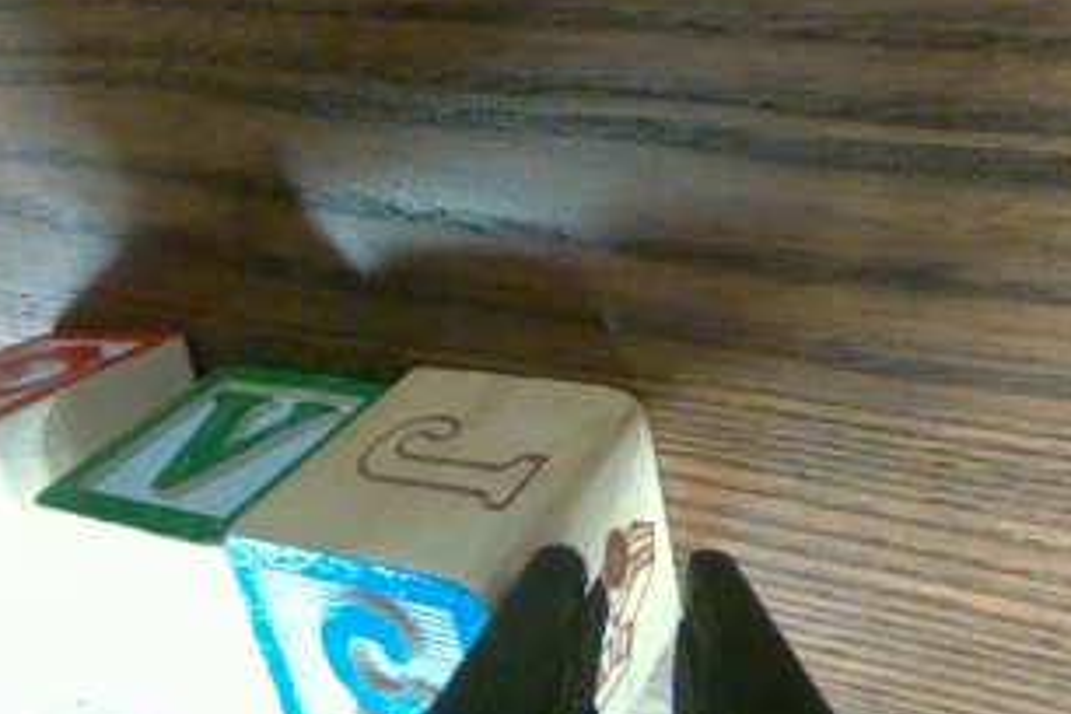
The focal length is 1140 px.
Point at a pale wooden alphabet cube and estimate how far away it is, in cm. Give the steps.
Pixel: (484, 467)
Opposite edges: (249, 600), (667, 533)
Size in the image = sqrt((667 - 249)^2 + (600 - 533)^2) = 423 px
True size: about 4.1 cm
Depth = focal length * true size / size in the image = 1140 * 4.1 / 423 = 11.0 cm
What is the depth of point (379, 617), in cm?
9.8
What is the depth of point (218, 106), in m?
0.127
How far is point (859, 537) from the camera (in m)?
0.110
